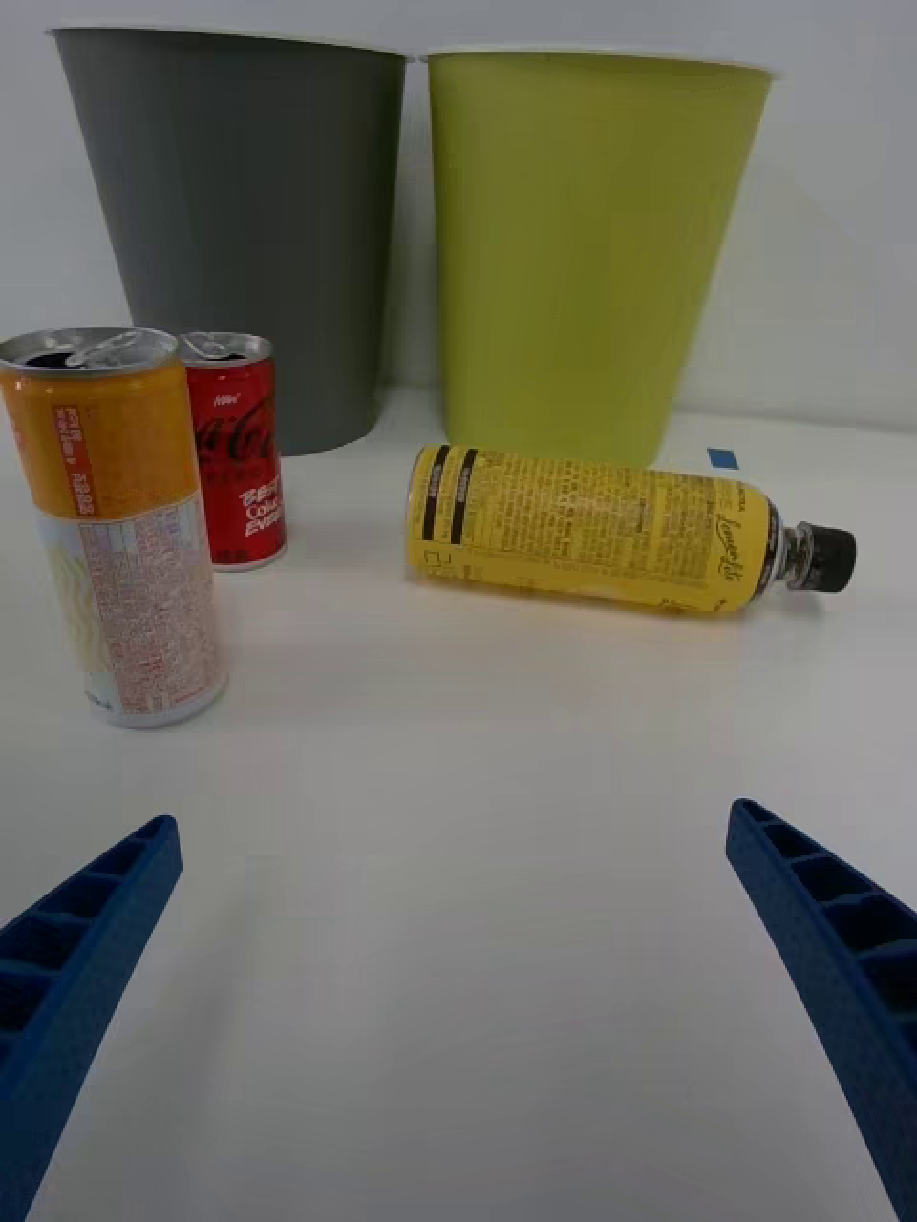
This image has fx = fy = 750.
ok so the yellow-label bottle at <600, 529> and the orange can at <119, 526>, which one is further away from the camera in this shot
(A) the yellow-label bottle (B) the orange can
A
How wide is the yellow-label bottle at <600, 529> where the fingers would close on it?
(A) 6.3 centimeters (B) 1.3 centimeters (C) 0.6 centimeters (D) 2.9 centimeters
A
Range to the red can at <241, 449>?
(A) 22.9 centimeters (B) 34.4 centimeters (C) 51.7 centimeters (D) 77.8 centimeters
B
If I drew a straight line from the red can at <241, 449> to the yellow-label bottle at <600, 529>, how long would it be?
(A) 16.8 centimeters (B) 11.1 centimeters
A
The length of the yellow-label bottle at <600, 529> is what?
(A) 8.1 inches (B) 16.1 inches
A
